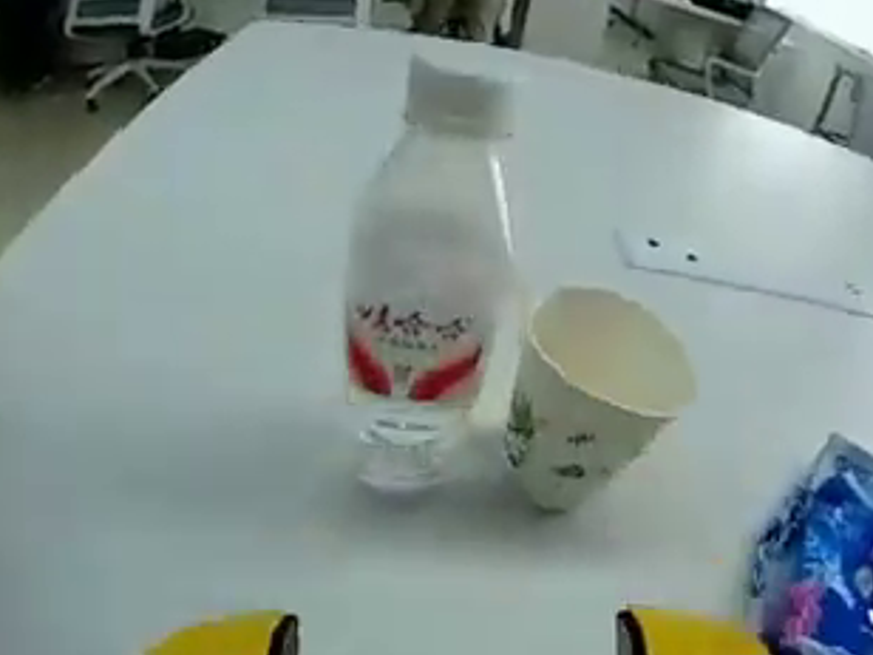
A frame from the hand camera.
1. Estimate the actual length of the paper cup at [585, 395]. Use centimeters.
8.8cm.
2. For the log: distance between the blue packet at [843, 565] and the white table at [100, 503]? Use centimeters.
33.9cm.
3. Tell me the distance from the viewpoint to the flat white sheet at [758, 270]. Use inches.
18.5in.
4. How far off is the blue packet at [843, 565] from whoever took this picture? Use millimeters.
227mm.
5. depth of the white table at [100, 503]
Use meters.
0.220m.
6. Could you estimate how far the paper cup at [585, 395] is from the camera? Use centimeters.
20.4cm.
